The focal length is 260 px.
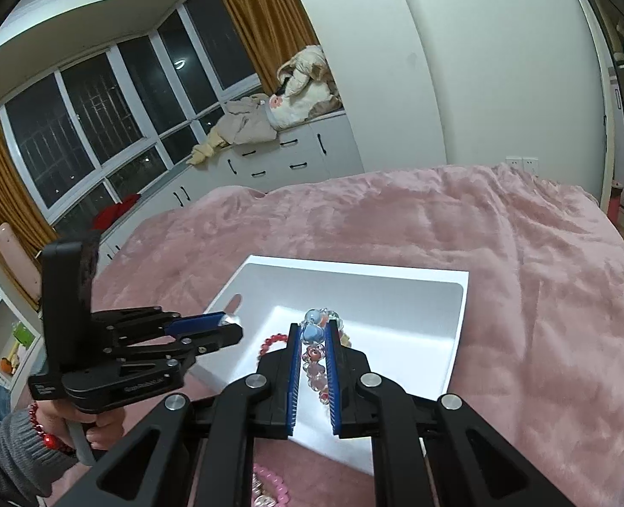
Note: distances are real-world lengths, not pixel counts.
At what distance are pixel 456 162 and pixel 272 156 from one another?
1.183 meters

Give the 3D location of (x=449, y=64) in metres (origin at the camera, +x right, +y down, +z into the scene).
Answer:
(0.513, -0.721, 0.692)

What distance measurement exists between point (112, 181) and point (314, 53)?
6.696 feet

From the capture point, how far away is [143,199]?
1.655 meters

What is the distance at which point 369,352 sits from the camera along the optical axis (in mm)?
295

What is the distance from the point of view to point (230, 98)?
2.109 m

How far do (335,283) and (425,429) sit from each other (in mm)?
238

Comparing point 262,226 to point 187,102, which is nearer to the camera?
point 262,226

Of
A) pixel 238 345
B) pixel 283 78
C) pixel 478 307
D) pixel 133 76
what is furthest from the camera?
pixel 133 76

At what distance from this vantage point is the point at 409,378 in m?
0.250

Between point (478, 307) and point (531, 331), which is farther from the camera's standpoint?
point (478, 307)

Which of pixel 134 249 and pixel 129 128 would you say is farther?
pixel 129 128

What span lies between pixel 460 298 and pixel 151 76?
3.229 metres

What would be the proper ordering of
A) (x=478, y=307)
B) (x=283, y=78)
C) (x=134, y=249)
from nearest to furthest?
(x=478, y=307)
(x=134, y=249)
(x=283, y=78)

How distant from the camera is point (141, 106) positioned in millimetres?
1946

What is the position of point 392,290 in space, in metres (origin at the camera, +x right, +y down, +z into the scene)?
(0.082, 0.037, 0.257)

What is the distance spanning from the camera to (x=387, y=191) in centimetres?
51.4

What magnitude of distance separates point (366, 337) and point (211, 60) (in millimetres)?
2704

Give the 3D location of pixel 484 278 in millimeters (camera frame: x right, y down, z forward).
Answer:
(218, 30, 278)

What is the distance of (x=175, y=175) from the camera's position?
6.222 feet

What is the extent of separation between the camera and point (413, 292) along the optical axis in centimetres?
24.3

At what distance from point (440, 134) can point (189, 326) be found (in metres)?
1.064

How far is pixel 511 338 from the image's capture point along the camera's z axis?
0.215 metres
